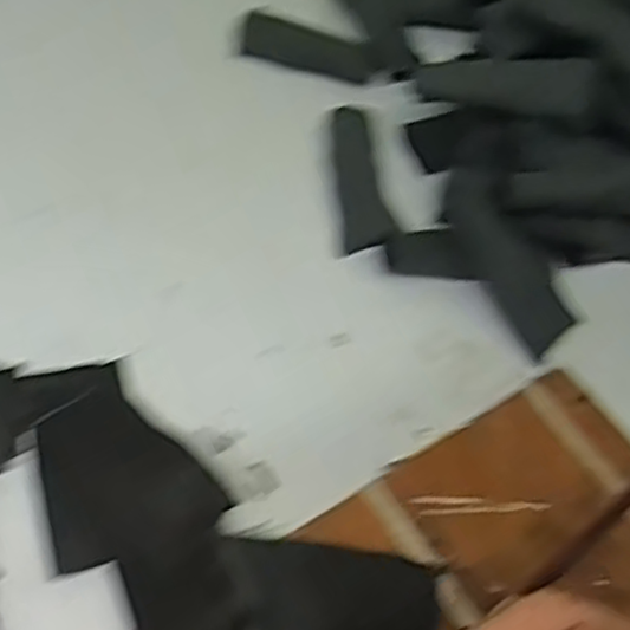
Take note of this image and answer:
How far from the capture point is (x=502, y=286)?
48.7 cm

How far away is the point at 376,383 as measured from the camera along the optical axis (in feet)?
1.526

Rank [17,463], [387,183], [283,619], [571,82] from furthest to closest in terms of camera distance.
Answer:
[387,183] > [571,82] > [17,463] > [283,619]

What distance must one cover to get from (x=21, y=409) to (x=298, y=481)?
15.1 centimetres

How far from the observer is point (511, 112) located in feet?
1.637

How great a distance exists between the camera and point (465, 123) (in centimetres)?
52.2

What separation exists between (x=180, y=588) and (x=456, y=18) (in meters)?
0.436

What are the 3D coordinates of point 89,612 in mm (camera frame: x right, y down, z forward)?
(-103, 136, 369)

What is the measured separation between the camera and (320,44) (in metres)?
0.593

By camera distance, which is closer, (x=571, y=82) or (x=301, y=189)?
(x=571, y=82)

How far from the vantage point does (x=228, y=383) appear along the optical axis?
1.481ft

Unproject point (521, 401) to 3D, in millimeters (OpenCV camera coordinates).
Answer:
(111, 47, 453)

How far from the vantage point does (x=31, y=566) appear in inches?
14.94

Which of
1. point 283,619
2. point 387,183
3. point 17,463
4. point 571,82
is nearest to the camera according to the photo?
point 283,619

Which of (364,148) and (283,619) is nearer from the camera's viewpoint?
(283,619)

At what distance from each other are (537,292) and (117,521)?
0.883 ft

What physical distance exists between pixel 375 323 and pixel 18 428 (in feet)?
0.674

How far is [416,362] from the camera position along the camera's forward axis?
0.475m

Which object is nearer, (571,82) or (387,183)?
(571,82)

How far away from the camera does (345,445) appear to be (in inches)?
17.42

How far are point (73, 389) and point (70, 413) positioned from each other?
0.016 metres

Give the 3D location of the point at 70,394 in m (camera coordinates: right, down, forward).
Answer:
(-0.132, 0.043, 0.438)

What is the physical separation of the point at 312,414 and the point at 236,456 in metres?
0.048
